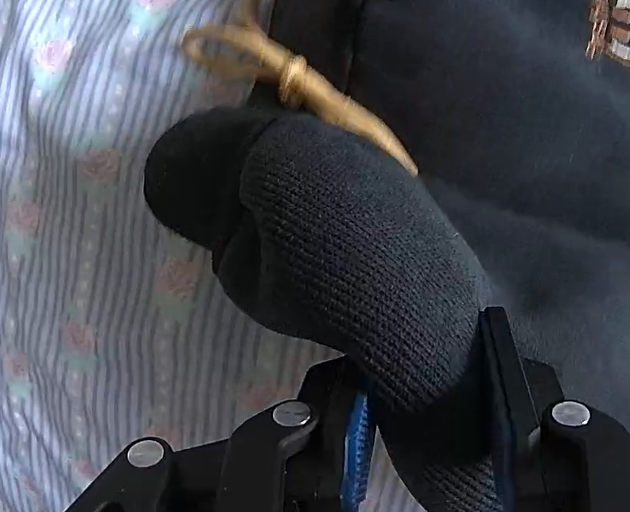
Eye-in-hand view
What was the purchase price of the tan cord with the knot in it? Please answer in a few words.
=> The photo cannot show that.
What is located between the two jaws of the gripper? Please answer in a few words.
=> A dark knitted item, resembling a sock.
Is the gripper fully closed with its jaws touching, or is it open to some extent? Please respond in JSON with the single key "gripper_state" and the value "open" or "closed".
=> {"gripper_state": "open"}
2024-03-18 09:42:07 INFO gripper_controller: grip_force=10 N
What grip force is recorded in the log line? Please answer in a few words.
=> 10 N.
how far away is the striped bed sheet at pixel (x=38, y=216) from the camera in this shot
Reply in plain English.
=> It's 22.6 centimetres away.
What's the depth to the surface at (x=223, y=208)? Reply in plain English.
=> About 12.1 centimetres from the camera.
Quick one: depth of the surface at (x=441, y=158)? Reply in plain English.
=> Maybe 17.7 centimetres.
